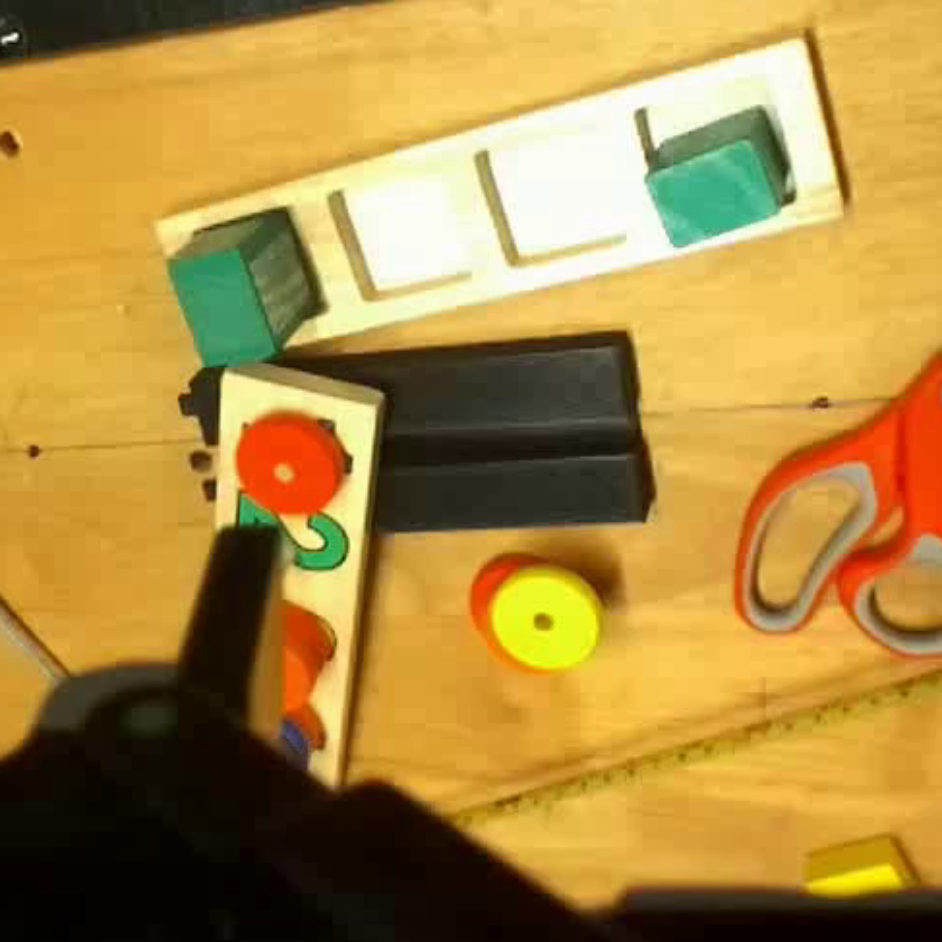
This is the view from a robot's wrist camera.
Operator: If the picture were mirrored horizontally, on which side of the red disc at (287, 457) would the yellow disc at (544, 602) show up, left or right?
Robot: left
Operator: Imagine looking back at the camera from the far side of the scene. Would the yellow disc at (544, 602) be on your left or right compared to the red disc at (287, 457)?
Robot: left
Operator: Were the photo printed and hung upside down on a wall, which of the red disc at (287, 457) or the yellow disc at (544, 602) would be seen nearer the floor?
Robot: the red disc
